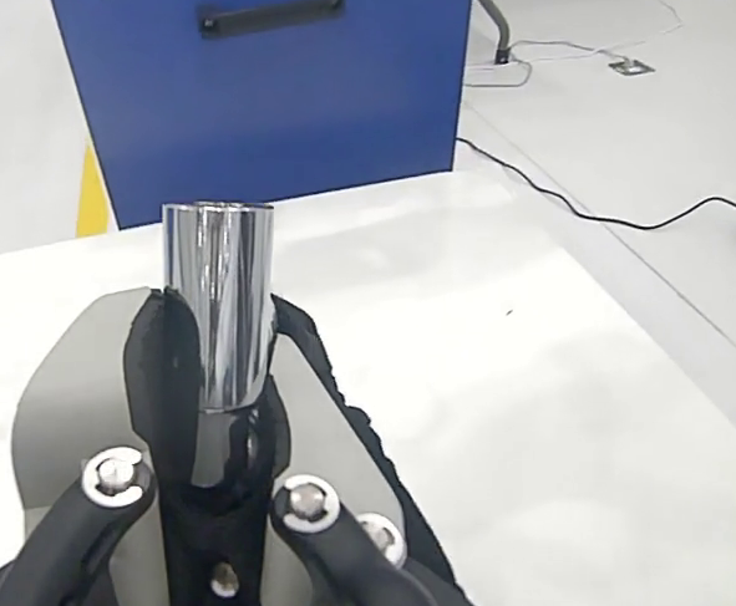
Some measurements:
From where the picture was taken, the spot at pixel (x=599, y=6) is about 3.07 metres away.
Depth comparison of the lock at (x=218, y=306) and the blue box at (x=265, y=71): the farther is the blue box.
In this photo, of the spot at pixel (x=486, y=98) and the spot at pixel (x=5, y=166), the more distant one is the spot at pixel (x=486, y=98).
A string stretched from the lock at (x=218, y=306) to the blue box at (x=265, y=71) would measure 0.56 metres.
